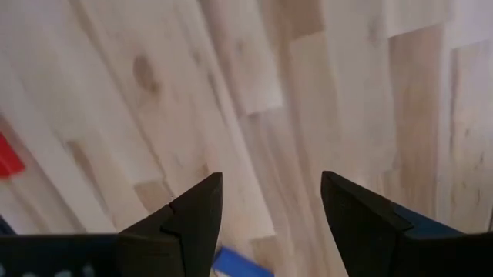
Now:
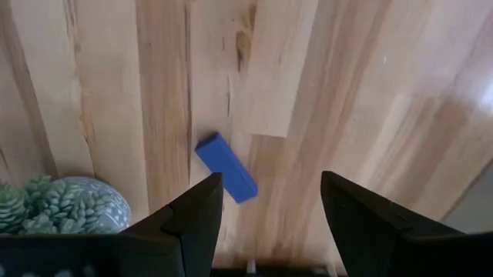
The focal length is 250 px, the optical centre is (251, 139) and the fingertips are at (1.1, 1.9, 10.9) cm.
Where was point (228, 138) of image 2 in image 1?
[234, 248]
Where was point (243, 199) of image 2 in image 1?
out of view
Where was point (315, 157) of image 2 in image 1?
[309, 242]
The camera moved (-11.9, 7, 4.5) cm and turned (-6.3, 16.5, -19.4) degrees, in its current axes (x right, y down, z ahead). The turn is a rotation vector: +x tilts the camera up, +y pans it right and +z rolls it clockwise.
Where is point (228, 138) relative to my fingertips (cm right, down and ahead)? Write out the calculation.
In image 1: (234, 248)
Lens distortion: small
With the camera's turn undone = (234, 248) rotated by (6.3, -16.5, 19.4) degrees = (128, 200)
Parallax in x = 128 - 228 = -100 px
Pixels from centre = 128 - 251 = -123 px
Depth = (focal length * move right - pixels from centre * move ahead) / parallax = (250 * (-11.9) - (-123) * 4.5) / (-100) = (-2975 - (-553.5)) / (-100) = -2421.5 / (-100) = 24.2 cm
Right of the camera = (x - centre x) * depth / focal length = (228 - 251) * 24.2 / 250 = -2.2 cm
Down from the camera = (y - centre y) * depth / focal length = (138 - 139) * 24.2 / 250 = -0.1 cm
From the fingertips = (right, down, depth) - fingertips = (-2.2, -0.1, 24.2) - (1.1, 1.9, 10.9) = (-3.3, -2.0, 13.3) cm
Is that point where the fingertips would close? no
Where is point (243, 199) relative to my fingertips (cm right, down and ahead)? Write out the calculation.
In image 1: out of view, so can't triangulate
Depth ≈ 25.8 cm
Right of the camera = (x - centre x) * depth / focal length = (243 - 251) * 25.8 / 250 = -0.8 cm
Down from the camera = (y - centre y) * depth / focal length = (199 - 139) * 25.8 / 250 = 6.2 cm
From the fingertips = (right, down, depth) - fingertips = (-0.8, 6.2, 25.8) - (1.1, 1.9, 10.9) = (-1.9, 4.3, 14.9) cm
Is that point where the fingertips would close? no
